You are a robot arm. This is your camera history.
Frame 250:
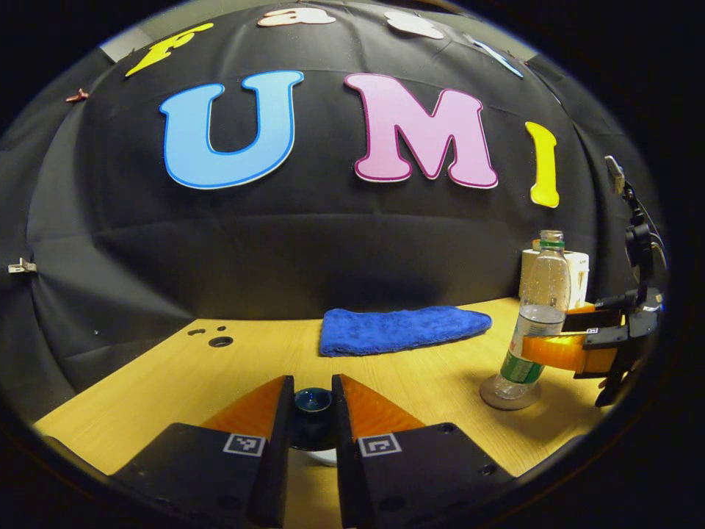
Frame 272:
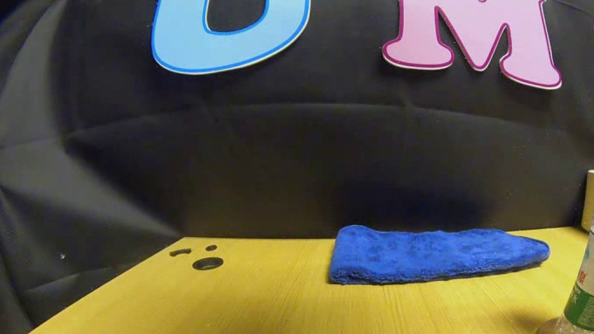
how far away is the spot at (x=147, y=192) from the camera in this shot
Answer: Approx. 55cm.
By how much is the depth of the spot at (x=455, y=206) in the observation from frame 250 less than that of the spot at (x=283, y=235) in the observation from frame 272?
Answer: 8cm.
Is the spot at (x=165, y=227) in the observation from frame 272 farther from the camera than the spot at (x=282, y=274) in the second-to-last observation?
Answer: Yes.
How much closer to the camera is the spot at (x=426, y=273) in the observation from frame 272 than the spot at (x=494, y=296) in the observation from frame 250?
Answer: 27cm.
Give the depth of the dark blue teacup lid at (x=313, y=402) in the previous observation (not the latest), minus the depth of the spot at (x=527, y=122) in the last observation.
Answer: -26cm.
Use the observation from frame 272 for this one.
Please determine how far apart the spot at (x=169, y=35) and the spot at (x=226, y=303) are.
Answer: Approx. 50cm.
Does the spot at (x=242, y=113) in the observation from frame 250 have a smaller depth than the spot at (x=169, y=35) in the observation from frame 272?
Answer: Yes.
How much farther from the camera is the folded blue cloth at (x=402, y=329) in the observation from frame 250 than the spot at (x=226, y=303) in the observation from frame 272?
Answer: 14cm.
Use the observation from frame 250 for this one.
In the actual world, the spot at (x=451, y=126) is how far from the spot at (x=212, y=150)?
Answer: Approx. 51cm.
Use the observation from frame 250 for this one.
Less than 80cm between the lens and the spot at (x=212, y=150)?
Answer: Yes.
